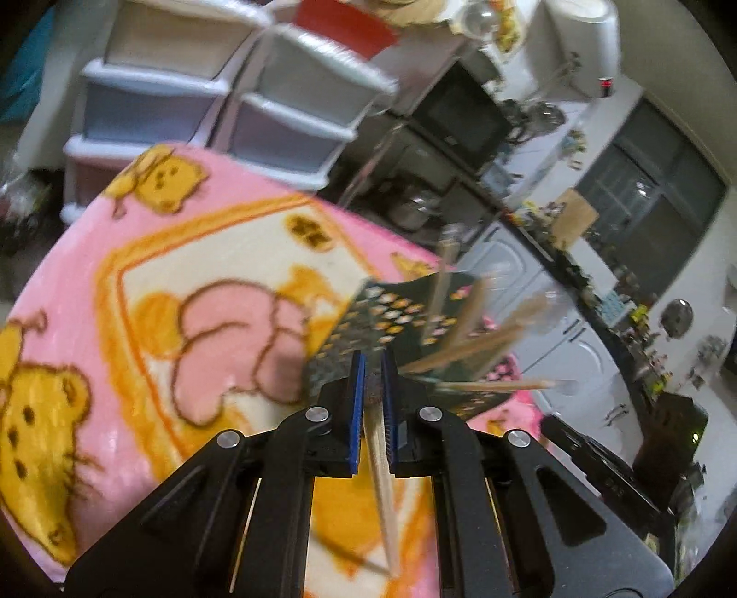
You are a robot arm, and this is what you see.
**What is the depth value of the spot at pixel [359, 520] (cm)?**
18.0 cm.

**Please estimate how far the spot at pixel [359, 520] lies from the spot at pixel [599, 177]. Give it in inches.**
103.1 in.

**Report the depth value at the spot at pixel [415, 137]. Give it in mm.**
719 mm.

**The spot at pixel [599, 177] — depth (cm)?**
158.8 cm.

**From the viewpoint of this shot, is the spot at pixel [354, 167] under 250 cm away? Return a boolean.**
True

